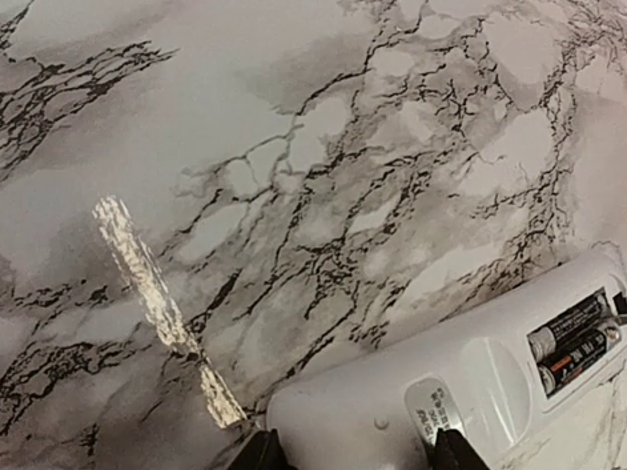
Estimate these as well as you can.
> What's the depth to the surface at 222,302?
Approx. 0.11 m.
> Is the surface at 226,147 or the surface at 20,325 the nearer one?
The surface at 20,325.
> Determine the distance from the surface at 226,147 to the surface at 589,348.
Approx. 0.13 m.
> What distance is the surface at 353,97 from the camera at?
Approx. 0.15 m.
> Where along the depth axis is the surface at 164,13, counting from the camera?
Approx. 0.14 m.
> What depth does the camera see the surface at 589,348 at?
Approx. 0.12 m.
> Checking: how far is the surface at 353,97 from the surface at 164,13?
Approx. 0.07 m.
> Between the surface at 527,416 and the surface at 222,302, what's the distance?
Approx. 0.09 m.
